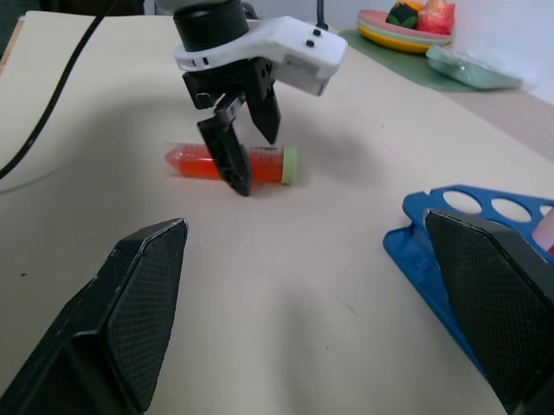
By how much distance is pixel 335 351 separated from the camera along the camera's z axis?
0.193 meters

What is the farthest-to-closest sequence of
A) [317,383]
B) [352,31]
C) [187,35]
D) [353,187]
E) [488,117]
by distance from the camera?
1. [352,31]
2. [488,117]
3. [353,187]
4. [187,35]
5. [317,383]

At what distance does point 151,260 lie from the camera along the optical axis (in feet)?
0.240

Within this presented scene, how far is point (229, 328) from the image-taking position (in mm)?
196

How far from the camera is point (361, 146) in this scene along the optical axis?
1.203ft

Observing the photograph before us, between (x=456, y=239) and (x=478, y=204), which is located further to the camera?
(x=478, y=204)

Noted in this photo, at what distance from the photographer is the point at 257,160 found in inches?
11.24

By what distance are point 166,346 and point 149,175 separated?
0.754ft

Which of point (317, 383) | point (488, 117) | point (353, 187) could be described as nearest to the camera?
point (317, 383)

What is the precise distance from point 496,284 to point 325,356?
0.140 m

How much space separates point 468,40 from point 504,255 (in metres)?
0.738

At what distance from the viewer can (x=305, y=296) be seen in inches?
8.63

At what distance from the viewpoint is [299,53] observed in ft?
0.706

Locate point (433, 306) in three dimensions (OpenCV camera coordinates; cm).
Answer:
(10.5, 6.5, 22.1)

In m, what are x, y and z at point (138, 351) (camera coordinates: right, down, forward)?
(-0.026, 0.028, 0.066)

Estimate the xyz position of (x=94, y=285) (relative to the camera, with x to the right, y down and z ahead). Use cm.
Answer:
(-3.2, 1.4, 6.2)

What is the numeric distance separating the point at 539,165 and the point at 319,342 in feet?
1.184

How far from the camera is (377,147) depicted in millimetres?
370

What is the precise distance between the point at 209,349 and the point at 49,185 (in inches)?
7.27

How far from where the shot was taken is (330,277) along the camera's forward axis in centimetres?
23.4

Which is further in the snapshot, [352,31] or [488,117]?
[352,31]

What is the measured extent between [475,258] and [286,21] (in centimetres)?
20.1

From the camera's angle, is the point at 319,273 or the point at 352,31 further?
the point at 352,31
